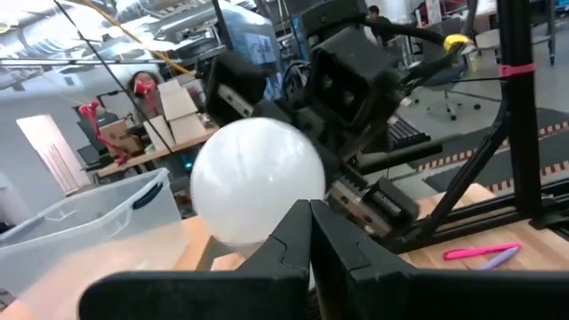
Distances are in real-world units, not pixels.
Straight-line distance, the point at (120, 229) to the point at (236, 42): 59.6 cm.
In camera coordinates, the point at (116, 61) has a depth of 486.3 cm.
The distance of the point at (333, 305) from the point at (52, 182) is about 584.4 cm.
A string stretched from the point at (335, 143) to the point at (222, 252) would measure 79.7 cm.
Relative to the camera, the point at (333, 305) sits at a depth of 7.4 cm.
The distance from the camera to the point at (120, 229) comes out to 66.0 cm.
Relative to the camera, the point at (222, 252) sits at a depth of 91.6 cm.
